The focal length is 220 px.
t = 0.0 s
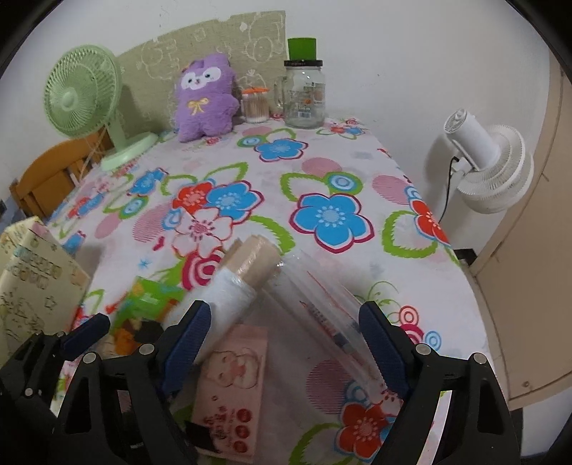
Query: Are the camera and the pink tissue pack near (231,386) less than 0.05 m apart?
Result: no
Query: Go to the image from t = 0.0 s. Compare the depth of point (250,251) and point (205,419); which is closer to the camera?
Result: point (205,419)
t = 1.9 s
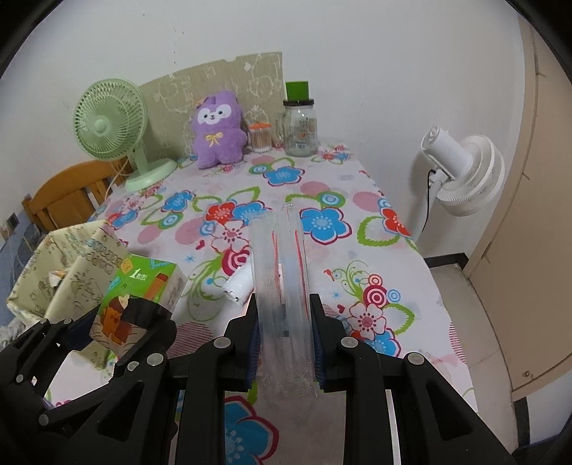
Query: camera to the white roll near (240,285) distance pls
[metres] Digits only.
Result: 0.214
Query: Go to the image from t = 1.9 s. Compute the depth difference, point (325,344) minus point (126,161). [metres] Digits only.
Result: -0.494
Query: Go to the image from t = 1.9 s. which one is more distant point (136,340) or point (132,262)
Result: point (132,262)
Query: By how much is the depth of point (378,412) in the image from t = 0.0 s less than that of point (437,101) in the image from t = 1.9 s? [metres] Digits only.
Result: 0.383
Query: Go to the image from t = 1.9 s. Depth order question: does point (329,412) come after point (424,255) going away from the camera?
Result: no
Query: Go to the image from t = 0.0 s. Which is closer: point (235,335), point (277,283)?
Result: point (235,335)
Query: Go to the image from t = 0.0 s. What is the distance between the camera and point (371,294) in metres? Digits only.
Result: 0.153
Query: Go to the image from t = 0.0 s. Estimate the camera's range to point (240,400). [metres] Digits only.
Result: 0.102
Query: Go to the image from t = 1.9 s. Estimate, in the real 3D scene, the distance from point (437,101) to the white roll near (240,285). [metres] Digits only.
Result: 0.802
